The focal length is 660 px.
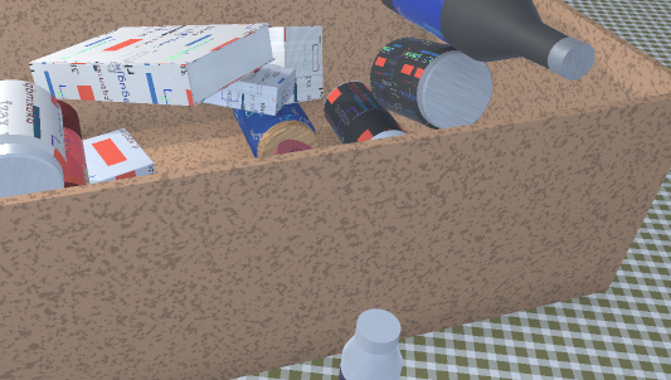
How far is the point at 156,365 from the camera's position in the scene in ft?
1.638

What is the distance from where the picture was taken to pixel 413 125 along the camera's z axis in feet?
2.873

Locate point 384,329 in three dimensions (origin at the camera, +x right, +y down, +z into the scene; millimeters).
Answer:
(33, 95, 453)

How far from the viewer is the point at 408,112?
710mm

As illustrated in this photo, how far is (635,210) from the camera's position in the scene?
60.1cm

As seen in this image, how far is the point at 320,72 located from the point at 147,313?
345mm

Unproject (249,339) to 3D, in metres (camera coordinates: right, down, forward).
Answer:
(-0.069, 0.120, 0.520)

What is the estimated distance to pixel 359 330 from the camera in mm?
450

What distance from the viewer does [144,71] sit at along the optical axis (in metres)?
0.522

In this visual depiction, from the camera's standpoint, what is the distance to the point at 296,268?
0.489 m

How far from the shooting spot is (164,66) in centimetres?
51.0

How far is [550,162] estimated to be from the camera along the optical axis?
0.519 metres

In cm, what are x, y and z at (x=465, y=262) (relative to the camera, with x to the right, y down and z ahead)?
(10.7, 6.0, 55.9)
